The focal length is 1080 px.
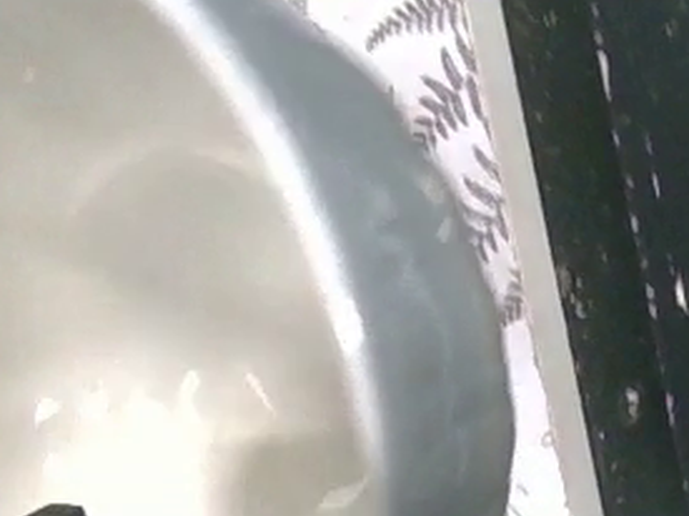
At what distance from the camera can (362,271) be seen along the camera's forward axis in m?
0.090

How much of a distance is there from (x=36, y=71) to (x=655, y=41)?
0.169 meters

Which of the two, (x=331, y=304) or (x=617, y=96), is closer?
(x=331, y=304)

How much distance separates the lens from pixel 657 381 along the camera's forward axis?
0.284m

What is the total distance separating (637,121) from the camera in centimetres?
27.0

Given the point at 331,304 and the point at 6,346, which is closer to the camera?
the point at 331,304

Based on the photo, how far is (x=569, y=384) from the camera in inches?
11.98

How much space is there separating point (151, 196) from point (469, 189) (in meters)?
0.174

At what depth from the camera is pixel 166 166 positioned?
0.142 m

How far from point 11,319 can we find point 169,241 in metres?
0.036

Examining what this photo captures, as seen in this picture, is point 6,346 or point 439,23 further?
point 439,23

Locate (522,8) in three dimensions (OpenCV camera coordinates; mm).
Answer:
(47, -64, 286)

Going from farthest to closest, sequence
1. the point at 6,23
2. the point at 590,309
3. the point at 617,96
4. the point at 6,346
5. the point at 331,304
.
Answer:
the point at 590,309
the point at 617,96
the point at 6,346
the point at 6,23
the point at 331,304

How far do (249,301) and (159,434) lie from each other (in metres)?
0.031

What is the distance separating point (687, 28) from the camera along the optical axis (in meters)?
0.255

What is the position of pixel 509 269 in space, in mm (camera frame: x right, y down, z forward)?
(48, 3, 307)

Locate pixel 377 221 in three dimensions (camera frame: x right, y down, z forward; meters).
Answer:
(0.003, -0.003, 0.095)

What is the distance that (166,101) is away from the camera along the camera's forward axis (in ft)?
0.443

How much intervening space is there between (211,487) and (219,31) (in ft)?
0.251

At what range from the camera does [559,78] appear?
0.284 m

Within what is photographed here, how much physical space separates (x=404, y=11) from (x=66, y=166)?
176 mm

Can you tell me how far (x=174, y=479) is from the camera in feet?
0.510

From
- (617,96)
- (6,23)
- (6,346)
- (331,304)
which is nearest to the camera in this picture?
(331,304)
